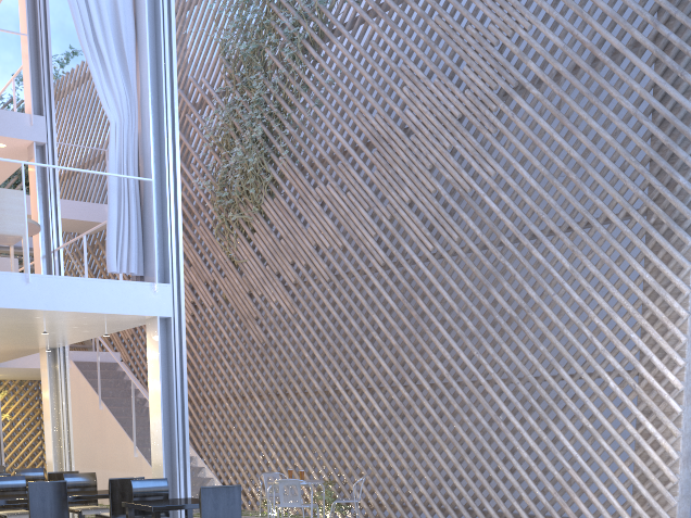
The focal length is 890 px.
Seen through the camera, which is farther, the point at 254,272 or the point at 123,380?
the point at 123,380

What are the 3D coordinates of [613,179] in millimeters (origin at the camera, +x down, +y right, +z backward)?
(-345, 1341, -5056)

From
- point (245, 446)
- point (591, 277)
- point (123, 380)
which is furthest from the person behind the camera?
point (123, 380)

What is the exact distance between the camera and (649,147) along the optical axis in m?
4.88

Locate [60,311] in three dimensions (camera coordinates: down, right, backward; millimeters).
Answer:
(232, -1382, -4449)

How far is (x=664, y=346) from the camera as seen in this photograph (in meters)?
4.61

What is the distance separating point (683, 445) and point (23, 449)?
7.52 metres

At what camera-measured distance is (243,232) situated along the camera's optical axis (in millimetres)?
7351

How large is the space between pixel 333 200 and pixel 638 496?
9.71 ft

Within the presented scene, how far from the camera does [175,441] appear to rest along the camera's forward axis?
184 inches

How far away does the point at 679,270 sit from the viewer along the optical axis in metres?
4.73

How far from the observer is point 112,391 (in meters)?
8.03

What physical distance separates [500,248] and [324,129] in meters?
1.51

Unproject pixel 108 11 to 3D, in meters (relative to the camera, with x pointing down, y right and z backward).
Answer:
(-1.15, -1.19, -5.05)

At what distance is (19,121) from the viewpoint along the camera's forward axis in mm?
6414

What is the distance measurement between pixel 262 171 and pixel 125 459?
8.27 ft

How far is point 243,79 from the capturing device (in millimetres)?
7361

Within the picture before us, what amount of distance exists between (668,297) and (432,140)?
1864 millimetres

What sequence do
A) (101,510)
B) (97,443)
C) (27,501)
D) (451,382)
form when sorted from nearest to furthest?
1. (27,501)
2. (101,510)
3. (451,382)
4. (97,443)

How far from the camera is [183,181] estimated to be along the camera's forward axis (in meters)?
8.00

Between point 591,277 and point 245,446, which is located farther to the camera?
point 245,446

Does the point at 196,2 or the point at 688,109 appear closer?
the point at 688,109

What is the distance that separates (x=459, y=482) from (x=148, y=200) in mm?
2401
